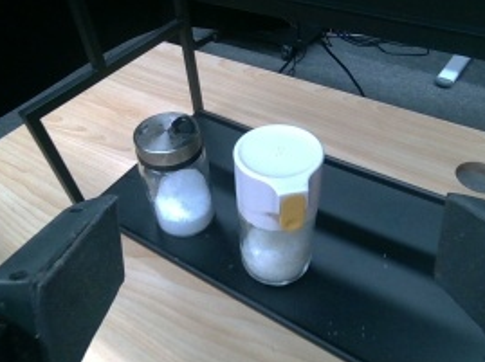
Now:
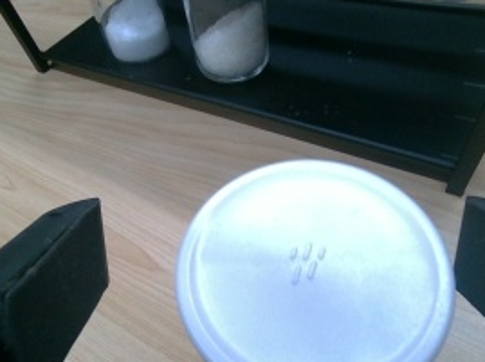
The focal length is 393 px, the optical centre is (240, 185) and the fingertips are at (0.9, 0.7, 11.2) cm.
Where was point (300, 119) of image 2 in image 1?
[337, 344]
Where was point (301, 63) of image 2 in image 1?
[340, 264]
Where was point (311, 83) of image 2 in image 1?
[348, 293]
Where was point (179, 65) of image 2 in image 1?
[223, 250]
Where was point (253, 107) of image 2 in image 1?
[291, 319]
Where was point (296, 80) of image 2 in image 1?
[334, 286]
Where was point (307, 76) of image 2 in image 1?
[345, 282]
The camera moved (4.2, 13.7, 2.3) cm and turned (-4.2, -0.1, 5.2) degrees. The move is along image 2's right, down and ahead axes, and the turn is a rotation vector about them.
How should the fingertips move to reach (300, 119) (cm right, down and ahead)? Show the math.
In image 1: (337, 344)
Lens distortion: small
Without the rotation = (337, 344) rotated by (4.2, 0.1, -5.2) degrees = (348, 302)
Shift in y = 302 - 119 = 183 px
Pixels from centre = 302 - 185 = 117 px
Depth = (focal length × move down - pixels from centre × move ahead) / shift = (393 × 13.7 - 117 × 2.3) / 183 = (5384.1 - 269.1) / 183 = 5115 / 183 = 28.0 cm
Right of the camera = (x - centre x) × depth / focal length = (300 - 240) × 28.0 / 393 = 4.3 cm
Down from the camera = (y - centre y) × depth / focal length = (119 - 185) × 28.0 / 393 = -4.7 cm
From the fingertips = (right, down, depth) - fingertips = (4.3, -4.7, 28.0) - (0.9, 0.7, 11.2) = (3.4, -5.4, 16.8) cm
Would the fingertips close on that exact spot? no
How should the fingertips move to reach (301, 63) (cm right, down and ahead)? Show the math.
In image 1: (340, 264)
Lens distortion: small
Without the rotation = (340, 264) rotated by (4.2, 0.1, -5.2) degrees = (345, 225)
Shift in y = 225 - 63 = 162 px
Pixels from centre = 225 - 185 = 40 px
Depth = (focal length × move down - pixels from centre × move ahead) / shift = (393 × 13.7 - 40 × 2.3) / 162 = (5384.1 - 92) / 162 = 5292.1 / 162 = 32.7 cm
Right of the camera = (x - centre x) × depth / focal length = (301 - 240) × 32.7 / 393 = 5.1 cm
Down from the camera = (y - centre y) × depth / focal length = (63 - 185) × 32.7 / 393 = -10.2 cm
From the fingertips = (right, down, depth) - fingertips = (5.1, -10.2, 32.7) - (0.9, 0.7, 11.2) = (4.2, -10.9, 21.5) cm
Would the fingertips close on that exact spot? no
